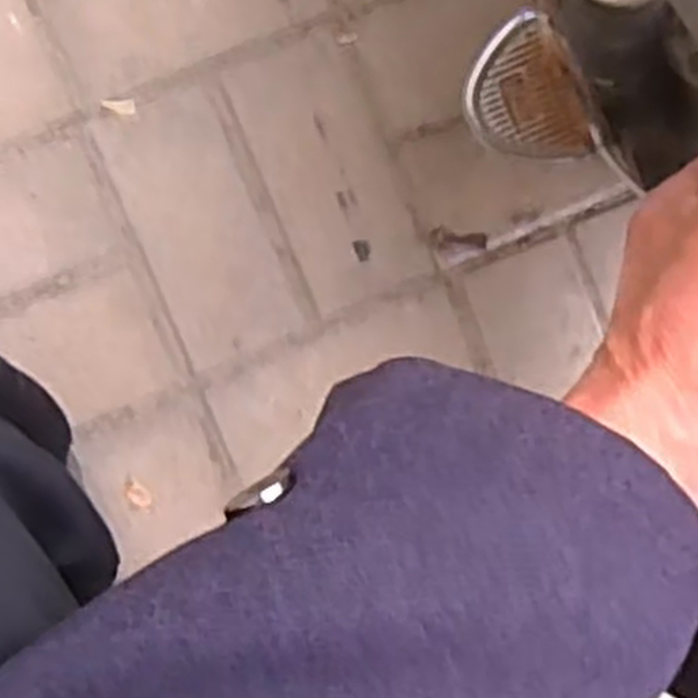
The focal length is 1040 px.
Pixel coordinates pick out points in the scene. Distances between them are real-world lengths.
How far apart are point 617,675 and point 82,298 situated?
0.533 metres

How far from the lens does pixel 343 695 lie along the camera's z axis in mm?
234

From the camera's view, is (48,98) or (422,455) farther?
(48,98)

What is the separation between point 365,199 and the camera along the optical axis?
753 mm

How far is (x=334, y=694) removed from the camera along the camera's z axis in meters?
0.233

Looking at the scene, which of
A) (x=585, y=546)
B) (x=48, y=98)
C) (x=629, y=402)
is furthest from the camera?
(x=48, y=98)

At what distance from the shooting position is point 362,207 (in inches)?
29.65

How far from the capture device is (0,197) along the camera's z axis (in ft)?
2.263

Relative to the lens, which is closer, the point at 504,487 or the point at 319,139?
the point at 504,487

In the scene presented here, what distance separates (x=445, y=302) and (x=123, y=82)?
0.925ft

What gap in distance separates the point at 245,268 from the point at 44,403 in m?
0.262

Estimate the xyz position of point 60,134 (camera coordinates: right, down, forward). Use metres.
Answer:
(-0.200, -0.149, 0.698)

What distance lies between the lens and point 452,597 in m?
0.238

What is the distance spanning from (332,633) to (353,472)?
40 mm

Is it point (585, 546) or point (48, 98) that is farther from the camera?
point (48, 98)

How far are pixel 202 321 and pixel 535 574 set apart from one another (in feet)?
1.671

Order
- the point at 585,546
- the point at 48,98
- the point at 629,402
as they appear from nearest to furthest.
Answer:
1. the point at 585,546
2. the point at 629,402
3. the point at 48,98

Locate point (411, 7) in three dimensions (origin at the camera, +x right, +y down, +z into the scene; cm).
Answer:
(4.6, -25.4, 76.3)

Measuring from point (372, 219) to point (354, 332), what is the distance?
0.272 ft

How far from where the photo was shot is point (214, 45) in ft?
2.352

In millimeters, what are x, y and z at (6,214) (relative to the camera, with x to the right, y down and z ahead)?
(-235, -92, 691)

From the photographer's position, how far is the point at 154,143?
715mm

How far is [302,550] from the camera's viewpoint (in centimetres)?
23.6
